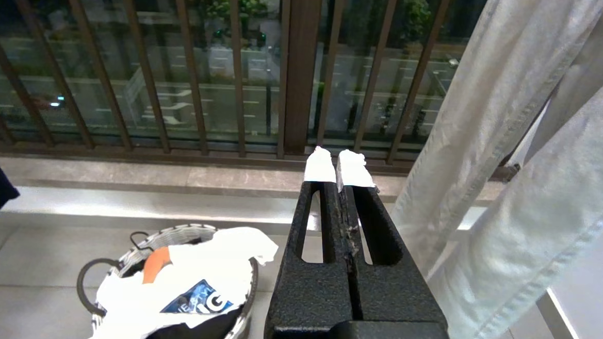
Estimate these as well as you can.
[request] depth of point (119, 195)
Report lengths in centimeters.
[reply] Around 121.6 cm
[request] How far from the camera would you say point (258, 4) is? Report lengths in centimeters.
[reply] Around 85.8 cm
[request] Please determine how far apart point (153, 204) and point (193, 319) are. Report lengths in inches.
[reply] Around 23.7 in
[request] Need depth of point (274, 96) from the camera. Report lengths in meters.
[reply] Around 1.050 m
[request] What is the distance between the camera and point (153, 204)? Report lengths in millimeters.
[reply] Around 1242 mm
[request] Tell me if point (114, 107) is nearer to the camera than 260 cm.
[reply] Yes
